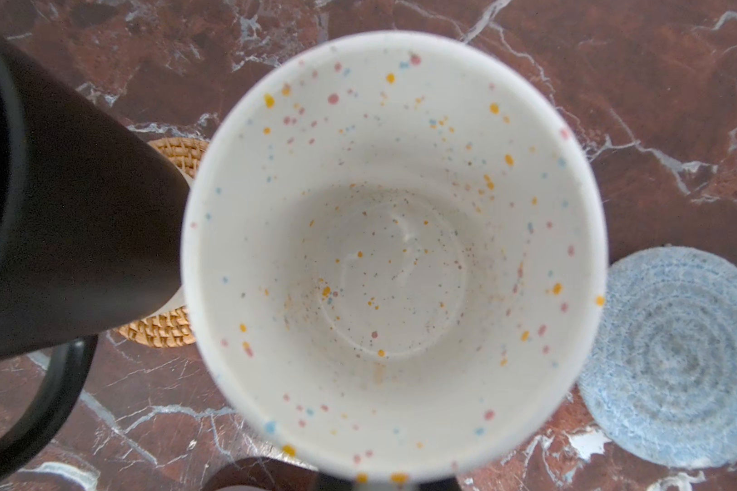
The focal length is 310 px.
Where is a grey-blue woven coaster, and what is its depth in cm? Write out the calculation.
Location: (683, 356)
Endpoints: (662, 465), (720, 257)
Size in pixels = sqrt((720 - 662)^2 + (465 - 257)^2) = 216 px
Physical size: about 10.5 cm
Depth = focal length * physical size / size in pixels = 310 * 10.5 / 216 = 15.1 cm
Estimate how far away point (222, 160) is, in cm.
6.9
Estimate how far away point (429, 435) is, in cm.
6.9
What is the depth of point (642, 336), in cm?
16.0
